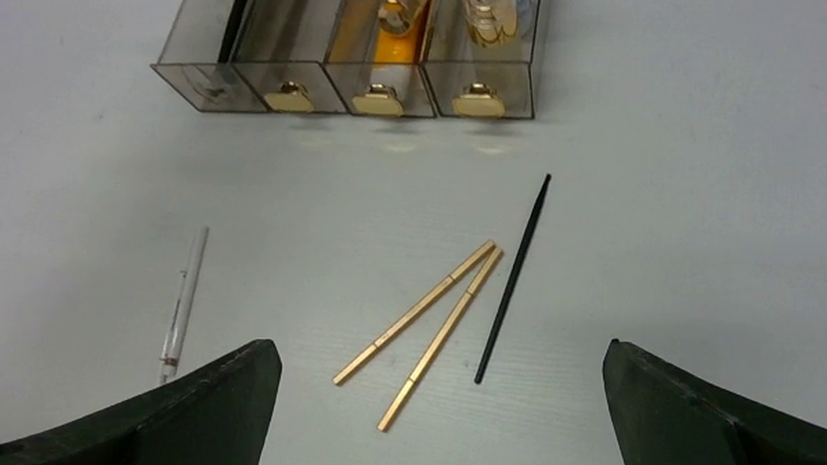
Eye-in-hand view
Turn the picture a quarter turn clockwise: would the black pencil at (x=540, y=201) be below or above the thin white stick at (x=170, y=357)?
=> below
Would moving the black pencil at (x=540, y=201) leftward in the camera view bring it horizontally closer to the thin white stick at (x=170, y=357)?
=> yes
